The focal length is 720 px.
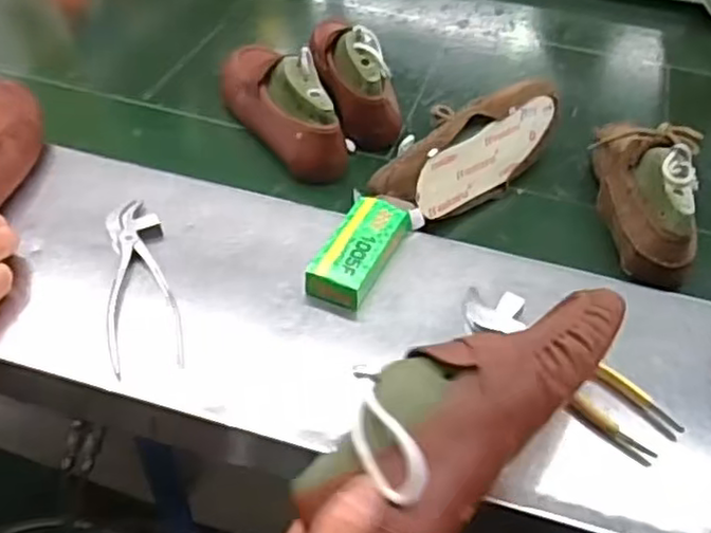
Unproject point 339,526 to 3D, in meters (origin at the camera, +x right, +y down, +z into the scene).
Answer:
(-0.009, 0.137, 0.373)

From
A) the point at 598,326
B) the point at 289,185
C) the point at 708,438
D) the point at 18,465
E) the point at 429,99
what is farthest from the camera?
the point at 18,465

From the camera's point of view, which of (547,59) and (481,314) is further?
(547,59)

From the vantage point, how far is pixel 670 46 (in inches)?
48.19

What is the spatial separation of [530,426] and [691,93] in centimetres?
93.8

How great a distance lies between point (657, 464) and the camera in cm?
50.0

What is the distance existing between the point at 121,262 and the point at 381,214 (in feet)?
0.744

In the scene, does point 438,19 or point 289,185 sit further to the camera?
point 438,19

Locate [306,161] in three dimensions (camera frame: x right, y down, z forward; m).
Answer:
(-0.050, -0.108, 0.741)

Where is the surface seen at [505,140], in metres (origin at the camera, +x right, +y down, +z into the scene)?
(0.161, -0.135, 0.763)

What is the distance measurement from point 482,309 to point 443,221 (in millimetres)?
184

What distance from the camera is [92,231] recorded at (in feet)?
2.132

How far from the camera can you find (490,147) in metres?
0.752

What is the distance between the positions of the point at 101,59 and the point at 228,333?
158.2 cm

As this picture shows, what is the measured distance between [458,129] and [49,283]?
400 mm

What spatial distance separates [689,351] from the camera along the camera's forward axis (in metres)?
0.577

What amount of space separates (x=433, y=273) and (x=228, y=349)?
190 millimetres

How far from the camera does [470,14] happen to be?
42.69 inches

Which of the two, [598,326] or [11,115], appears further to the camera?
[11,115]

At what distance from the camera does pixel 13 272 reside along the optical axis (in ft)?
1.988

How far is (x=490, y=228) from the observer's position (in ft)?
2.433

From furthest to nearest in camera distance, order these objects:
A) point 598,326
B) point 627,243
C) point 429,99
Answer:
point 429,99, point 627,243, point 598,326

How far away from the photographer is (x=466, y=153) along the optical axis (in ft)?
2.393
